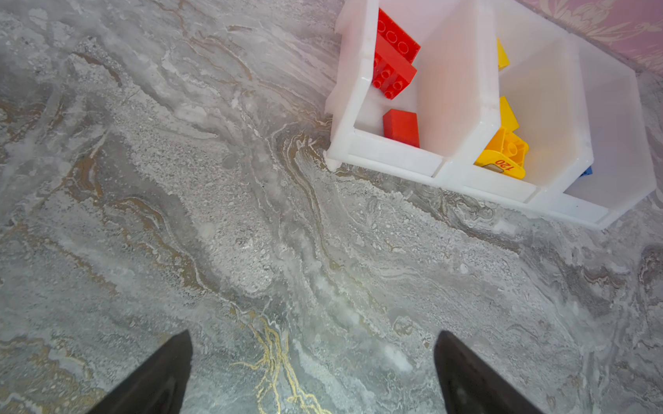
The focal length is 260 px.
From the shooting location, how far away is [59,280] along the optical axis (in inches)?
6.43

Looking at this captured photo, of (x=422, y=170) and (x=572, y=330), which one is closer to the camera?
(x=422, y=170)

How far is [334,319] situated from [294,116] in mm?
175

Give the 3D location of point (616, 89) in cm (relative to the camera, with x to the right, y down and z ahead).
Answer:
(34.9, -13.6, 34.5)

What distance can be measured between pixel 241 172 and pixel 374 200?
12.8 cm

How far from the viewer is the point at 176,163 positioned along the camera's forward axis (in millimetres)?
200

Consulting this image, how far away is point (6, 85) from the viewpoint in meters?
0.165

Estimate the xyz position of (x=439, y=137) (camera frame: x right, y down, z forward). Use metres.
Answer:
(0.106, -0.065, 0.266)

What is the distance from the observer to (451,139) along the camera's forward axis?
25.2 centimetres

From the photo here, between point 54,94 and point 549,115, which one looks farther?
point 549,115

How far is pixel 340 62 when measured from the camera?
0.862ft

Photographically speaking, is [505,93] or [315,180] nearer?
[315,180]

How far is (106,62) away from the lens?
0.191 metres

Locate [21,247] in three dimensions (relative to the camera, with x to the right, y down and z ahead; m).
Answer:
(-0.201, 0.025, 0.158)

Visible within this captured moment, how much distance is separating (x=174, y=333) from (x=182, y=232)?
6.7 centimetres

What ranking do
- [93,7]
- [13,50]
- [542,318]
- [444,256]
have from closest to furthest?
[13,50] < [93,7] < [444,256] < [542,318]

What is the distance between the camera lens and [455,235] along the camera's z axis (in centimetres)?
29.7

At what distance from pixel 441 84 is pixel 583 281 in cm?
30.7

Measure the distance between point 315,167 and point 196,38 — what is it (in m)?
0.150

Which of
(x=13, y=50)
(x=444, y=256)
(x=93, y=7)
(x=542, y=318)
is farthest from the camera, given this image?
(x=542, y=318)

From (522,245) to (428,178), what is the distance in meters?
0.175

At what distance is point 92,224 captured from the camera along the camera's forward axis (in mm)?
174

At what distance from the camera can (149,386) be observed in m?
0.070
